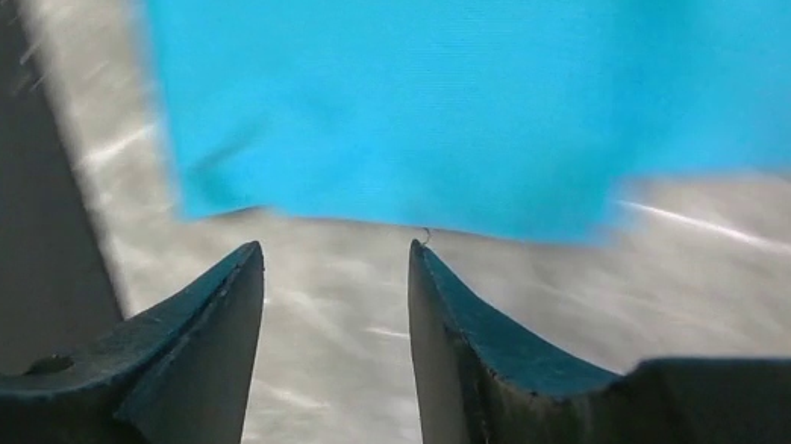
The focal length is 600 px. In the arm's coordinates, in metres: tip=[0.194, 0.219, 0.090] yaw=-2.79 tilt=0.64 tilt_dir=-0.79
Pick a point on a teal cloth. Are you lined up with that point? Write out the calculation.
Teal cloth: pixel (461, 28)
Spot straight below the gripper: (399, 181)
Gap right in the image ≈ 0.018 m
Gap up in the image ≈ 0.053 m
Image right, in the arm's axes = (cos(yaw), sin(yaw)) = (cos(-2.79), sin(-2.79)) = (-0.939, -0.344)
Image up, in the arm's axes = (-sin(yaw), cos(yaw)) = (0.344, -0.939)
Move = gap right × image right + gap up × image up = 0.018 × (-0.939, -0.344) + 0.053 × (0.344, -0.939) = (0.001, -0.056) m
Goal = tip + move = (0.194, 0.219) + (0.001, -0.056) = (0.195, 0.163) m
Length of the move = √(0.001² + (-0.056)²) = 0.056 m
Lined up (within 0.02 m)? 0.056 ≥ 0.02, so no
